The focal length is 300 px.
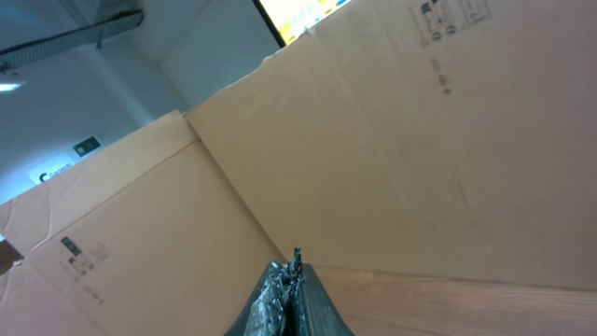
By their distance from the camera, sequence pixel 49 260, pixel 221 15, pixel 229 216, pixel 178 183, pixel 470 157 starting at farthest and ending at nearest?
pixel 221 15 > pixel 229 216 > pixel 178 183 > pixel 49 260 > pixel 470 157

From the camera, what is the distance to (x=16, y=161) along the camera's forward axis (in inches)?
139.03

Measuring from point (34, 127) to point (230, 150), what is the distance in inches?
155.01

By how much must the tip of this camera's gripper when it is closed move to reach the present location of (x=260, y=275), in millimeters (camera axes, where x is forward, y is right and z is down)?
(1233, -154, 444)

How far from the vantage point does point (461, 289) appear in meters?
0.809

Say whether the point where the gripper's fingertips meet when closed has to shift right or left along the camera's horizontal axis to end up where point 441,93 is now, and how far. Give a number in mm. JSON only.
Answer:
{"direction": "right", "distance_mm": 277}

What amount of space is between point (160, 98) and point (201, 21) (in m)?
1.614

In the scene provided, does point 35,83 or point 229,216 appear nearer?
point 229,216

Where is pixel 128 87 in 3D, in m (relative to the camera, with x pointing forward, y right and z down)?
(4.250, -2.365, -1.121)

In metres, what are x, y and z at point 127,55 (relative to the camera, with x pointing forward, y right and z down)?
(4.255, -2.384, -1.573)

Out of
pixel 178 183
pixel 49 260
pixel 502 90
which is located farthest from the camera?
pixel 178 183

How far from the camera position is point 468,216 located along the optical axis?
67.7 cm

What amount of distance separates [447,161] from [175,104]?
4.601 meters

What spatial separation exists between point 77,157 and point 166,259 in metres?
3.712

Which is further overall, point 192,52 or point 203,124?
point 192,52

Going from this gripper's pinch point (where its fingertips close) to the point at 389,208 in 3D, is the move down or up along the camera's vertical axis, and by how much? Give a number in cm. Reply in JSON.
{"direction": "down", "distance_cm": 7.5}

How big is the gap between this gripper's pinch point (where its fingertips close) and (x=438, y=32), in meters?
0.560

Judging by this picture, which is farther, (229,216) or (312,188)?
(229,216)

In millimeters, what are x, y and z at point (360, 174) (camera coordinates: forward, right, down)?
(791, 169, 19)

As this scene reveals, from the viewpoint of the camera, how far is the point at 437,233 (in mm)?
753

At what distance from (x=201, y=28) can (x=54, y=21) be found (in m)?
1.736

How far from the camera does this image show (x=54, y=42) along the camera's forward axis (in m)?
3.129

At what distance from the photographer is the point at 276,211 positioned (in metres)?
1.112

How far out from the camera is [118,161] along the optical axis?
1.042m

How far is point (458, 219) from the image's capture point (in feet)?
2.291

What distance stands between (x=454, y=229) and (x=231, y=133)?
71.2 centimetres

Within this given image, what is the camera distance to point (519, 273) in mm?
682
